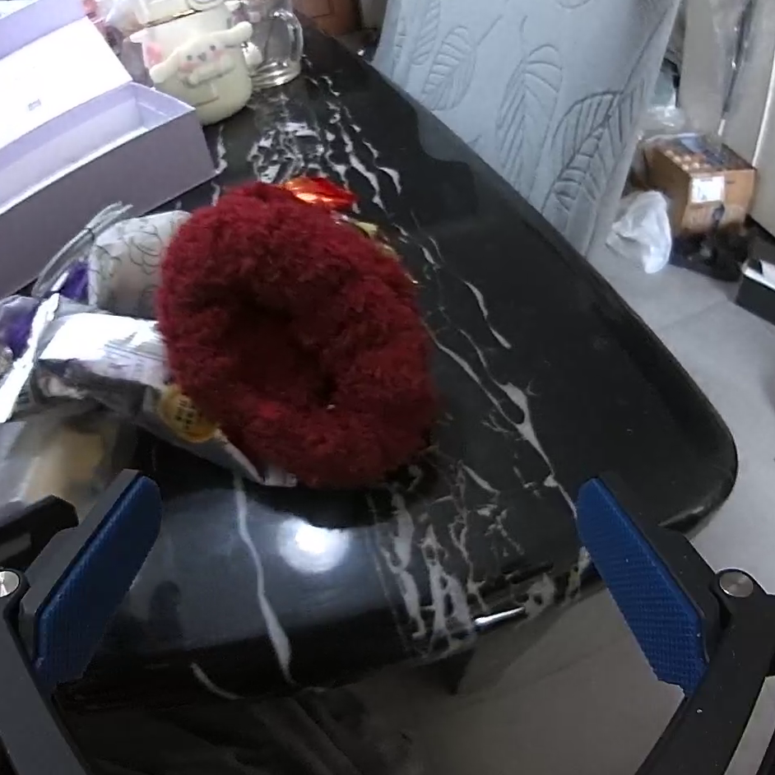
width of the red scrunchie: 107mm
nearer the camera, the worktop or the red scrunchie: the red scrunchie
